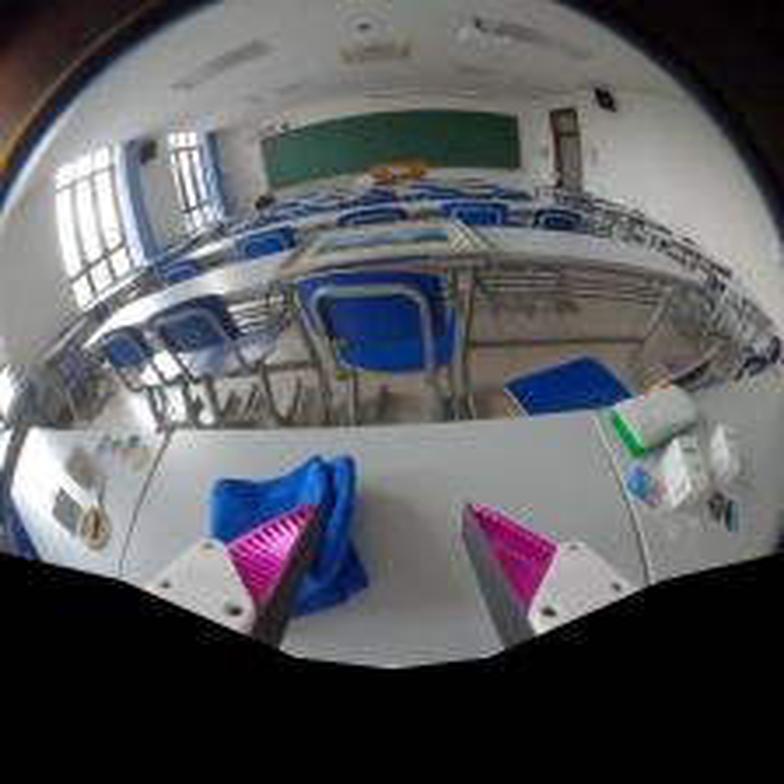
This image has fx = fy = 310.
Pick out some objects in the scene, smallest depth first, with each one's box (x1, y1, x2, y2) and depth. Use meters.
- blue cloth: [210, 455, 368, 616], 0.258 m
- blue chair: [294, 270, 462, 427], 0.753 m
- blue chair: [508, 350, 718, 416], 0.818 m
- framed picture: [280, 220, 490, 276], 0.901 m
- blue chair: [147, 294, 301, 427], 0.906 m
- blue chair: [532, 210, 581, 234], 1.399 m
- blue chair: [336, 206, 410, 228], 1.419 m
- blue chair: [441, 200, 508, 228], 1.450 m
- blue chair: [164, 259, 203, 287], 1.512 m
- blue chair: [234, 224, 298, 259], 1.543 m
- green chalkboard: [262, 108, 522, 189], 4.524 m

